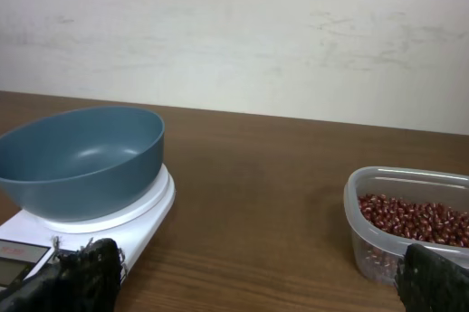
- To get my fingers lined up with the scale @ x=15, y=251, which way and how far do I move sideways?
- 236 millimeters left.
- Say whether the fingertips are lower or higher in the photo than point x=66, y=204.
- Lower.
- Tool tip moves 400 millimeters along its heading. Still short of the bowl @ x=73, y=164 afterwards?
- No.
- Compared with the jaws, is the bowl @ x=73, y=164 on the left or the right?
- Left.
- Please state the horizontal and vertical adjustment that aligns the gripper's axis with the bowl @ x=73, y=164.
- 240 millimeters left, then 98 millimeters down.
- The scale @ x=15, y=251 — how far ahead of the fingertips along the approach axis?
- ~137 millimeters.
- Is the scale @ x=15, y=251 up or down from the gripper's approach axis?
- Down.
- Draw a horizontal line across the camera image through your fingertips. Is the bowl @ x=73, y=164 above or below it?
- Above.
